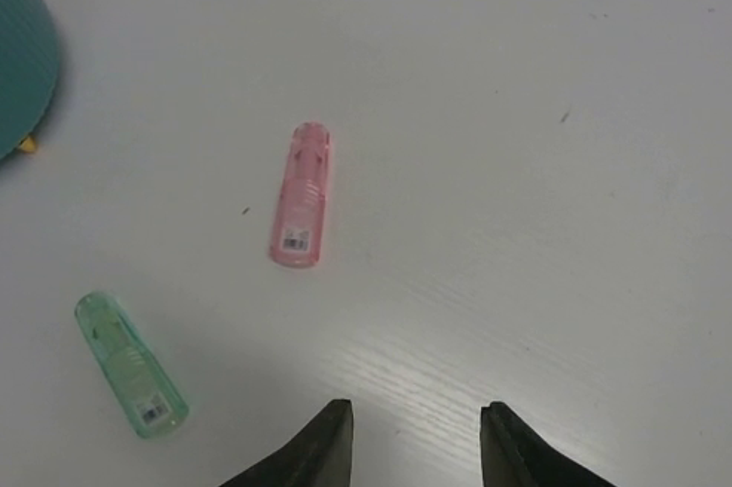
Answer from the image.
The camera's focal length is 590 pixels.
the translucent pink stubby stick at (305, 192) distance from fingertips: 21.6 cm
